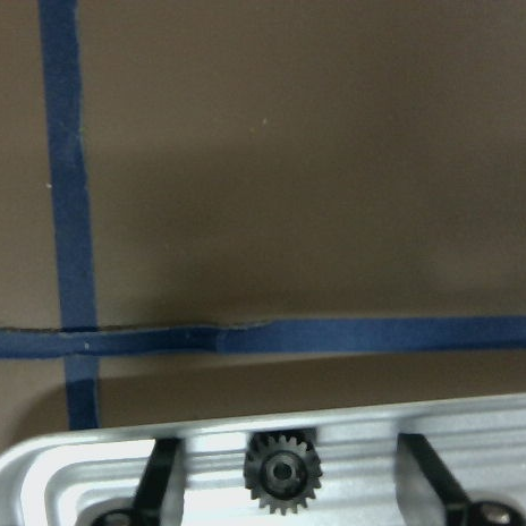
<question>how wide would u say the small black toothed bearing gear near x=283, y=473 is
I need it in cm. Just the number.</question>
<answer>2.3</answer>
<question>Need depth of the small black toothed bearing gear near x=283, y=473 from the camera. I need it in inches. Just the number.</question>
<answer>6.1</answer>
